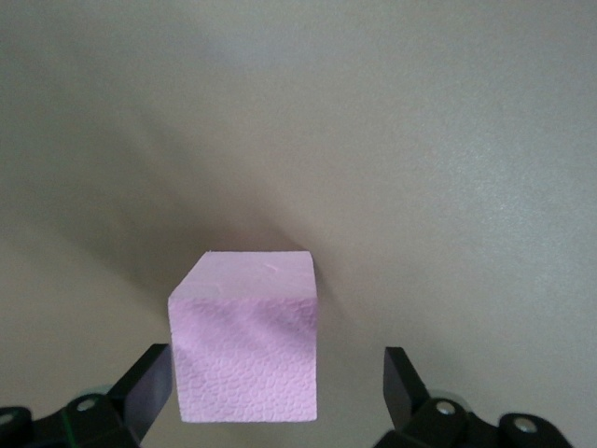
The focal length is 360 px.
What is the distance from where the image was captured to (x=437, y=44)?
16.9 cm

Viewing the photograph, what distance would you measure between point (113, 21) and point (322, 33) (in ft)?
0.325

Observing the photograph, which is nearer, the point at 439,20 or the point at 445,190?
the point at 439,20

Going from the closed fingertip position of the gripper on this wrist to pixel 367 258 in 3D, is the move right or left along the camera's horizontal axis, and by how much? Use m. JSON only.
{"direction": "right", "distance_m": 0.047}

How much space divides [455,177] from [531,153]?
3.9cm

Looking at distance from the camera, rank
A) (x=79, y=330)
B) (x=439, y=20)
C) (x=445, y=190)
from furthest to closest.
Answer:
(x=79, y=330)
(x=445, y=190)
(x=439, y=20)

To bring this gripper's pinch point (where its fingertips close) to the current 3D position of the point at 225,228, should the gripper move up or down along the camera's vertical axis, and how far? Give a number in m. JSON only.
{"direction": "up", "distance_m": 0.062}

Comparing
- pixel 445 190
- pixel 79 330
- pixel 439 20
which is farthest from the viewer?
pixel 79 330

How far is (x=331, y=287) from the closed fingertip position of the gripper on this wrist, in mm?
59

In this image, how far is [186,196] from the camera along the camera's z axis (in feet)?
0.637

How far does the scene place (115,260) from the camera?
20.7cm

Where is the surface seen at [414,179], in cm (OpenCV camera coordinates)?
(5.9, -2.5, 18.8)

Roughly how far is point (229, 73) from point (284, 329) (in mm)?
123

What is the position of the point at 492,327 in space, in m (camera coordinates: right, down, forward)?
(0.114, 0.059, 0.213)

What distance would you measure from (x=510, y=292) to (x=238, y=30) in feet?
0.662

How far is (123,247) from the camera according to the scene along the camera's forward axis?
0.204 metres

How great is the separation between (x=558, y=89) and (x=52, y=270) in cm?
28.7

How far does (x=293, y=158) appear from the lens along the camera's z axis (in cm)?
18.6

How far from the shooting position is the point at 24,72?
0.582 ft

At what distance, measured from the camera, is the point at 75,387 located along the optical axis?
234 millimetres

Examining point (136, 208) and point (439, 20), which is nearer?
point (439, 20)

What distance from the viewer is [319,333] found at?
0.217 meters

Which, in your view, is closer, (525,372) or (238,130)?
(238,130)

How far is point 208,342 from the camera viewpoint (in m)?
0.143

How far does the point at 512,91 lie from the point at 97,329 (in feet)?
0.871

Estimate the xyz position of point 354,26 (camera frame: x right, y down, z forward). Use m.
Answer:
(0.025, -0.094, 0.168)

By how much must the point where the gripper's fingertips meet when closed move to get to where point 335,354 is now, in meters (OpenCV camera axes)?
(0.031, 0.015, 0.057)
